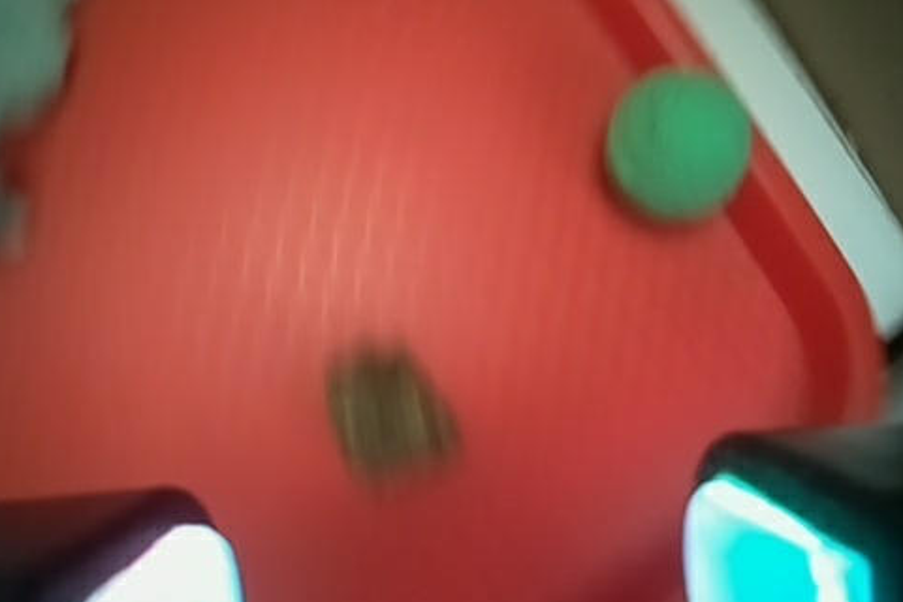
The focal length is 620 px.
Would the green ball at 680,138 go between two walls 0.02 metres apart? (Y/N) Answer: N.
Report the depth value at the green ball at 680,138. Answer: Approximately 0.167 metres.
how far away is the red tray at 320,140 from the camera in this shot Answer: Approximately 0.187 metres.
